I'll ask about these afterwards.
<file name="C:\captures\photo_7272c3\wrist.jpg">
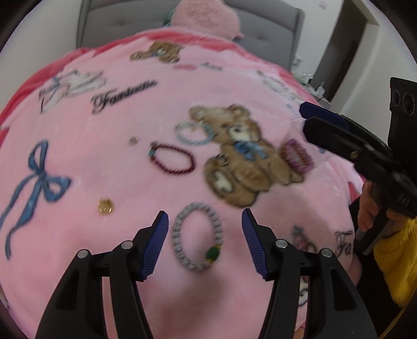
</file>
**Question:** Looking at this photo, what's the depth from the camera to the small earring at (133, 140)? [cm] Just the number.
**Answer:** 22.0

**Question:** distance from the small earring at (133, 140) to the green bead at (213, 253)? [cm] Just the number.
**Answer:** 19.0

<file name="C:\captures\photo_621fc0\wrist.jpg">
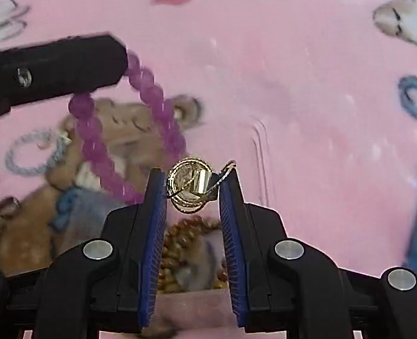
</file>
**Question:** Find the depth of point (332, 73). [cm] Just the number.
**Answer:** 32.4

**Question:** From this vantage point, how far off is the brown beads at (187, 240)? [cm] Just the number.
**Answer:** 23.1

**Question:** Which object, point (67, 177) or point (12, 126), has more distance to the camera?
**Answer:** point (12, 126)

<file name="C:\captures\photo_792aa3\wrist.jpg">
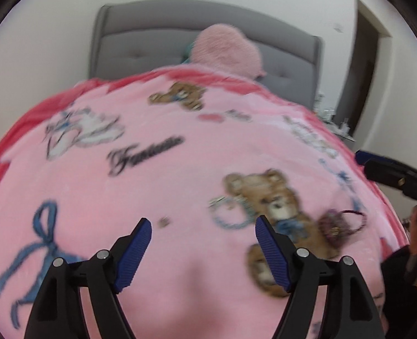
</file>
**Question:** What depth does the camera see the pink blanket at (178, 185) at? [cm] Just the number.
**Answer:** 26.2

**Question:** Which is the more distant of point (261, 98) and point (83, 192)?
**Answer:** point (261, 98)

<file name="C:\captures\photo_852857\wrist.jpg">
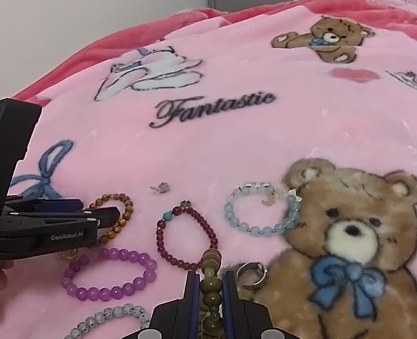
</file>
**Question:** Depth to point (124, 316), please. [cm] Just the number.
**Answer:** 18.0

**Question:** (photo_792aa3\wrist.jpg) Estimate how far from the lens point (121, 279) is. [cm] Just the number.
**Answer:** 5.8

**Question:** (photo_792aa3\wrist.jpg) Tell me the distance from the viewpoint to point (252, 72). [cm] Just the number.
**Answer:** 81.2

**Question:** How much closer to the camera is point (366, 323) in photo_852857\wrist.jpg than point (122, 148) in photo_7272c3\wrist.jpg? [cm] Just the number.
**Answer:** 5.9

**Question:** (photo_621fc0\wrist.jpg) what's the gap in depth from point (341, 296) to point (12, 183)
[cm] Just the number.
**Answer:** 22.2

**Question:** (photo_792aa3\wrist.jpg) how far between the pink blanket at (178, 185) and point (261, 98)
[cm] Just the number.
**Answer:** 60.7

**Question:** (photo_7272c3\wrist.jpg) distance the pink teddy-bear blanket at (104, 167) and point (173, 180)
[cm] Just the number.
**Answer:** 9.7

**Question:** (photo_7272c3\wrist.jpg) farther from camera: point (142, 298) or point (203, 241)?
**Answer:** point (203, 241)

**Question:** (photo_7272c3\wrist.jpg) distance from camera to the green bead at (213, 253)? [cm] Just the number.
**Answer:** 14.5

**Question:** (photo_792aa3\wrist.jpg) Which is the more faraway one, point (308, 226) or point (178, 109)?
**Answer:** point (178, 109)

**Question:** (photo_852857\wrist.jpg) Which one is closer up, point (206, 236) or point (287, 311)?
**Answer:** point (287, 311)

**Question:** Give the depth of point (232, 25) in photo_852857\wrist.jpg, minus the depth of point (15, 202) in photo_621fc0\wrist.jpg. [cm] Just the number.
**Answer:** 40.6

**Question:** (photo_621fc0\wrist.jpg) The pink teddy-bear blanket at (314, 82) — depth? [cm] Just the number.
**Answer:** 32.1

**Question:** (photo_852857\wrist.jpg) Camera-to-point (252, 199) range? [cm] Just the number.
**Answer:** 25.7

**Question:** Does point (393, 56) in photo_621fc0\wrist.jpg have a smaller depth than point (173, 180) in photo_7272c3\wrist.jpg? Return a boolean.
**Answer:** False

